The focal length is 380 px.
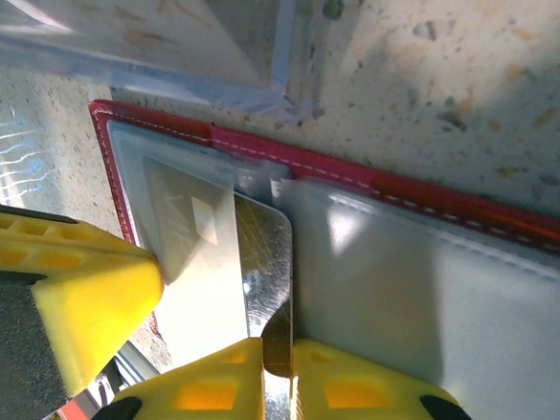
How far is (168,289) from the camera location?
12.6cm

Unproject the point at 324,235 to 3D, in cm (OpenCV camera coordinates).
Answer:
(0.8, 0.5, 6.9)

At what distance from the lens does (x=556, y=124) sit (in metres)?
0.04

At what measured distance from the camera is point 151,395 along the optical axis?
6.2 centimetres

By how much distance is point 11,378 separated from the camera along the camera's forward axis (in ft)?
0.29

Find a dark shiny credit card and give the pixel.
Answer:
[264,258]

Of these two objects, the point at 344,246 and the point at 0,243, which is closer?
the point at 344,246

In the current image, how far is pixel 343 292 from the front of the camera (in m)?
0.07

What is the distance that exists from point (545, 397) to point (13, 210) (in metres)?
0.15

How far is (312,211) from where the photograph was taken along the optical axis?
0.07 metres

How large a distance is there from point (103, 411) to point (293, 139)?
0.06 m

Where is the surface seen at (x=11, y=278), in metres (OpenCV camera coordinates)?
(-0.062, 0.016, 0.085)

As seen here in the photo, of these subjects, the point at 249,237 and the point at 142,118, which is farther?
the point at 142,118

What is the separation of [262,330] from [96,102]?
0.304 feet

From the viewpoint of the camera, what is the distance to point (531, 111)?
45 mm

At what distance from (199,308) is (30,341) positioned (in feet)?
0.15

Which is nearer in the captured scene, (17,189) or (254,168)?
(254,168)

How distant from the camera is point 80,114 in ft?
0.47

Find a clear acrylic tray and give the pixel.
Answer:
(158, 51)
